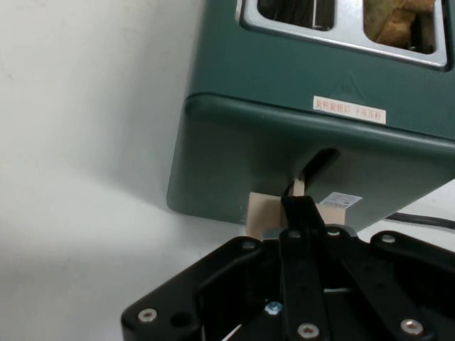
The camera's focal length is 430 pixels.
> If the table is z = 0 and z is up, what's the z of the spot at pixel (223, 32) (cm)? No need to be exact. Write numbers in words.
Sixteen centimetres.
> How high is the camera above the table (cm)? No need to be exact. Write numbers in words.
Thirty centimetres.
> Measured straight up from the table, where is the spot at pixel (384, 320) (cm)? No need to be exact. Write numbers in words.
Twenty-one centimetres.
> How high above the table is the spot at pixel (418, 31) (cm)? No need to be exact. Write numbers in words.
Fifteen centimetres.
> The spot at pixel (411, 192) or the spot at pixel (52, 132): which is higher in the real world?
The spot at pixel (411, 192).
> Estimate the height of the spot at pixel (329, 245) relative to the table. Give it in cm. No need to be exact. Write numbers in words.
Seventeen centimetres.
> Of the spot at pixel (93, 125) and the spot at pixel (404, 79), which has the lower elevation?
The spot at pixel (93, 125).
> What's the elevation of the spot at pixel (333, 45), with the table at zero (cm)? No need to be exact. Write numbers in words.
Sixteen centimetres.
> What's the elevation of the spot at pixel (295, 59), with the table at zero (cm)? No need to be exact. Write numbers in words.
Sixteen centimetres.
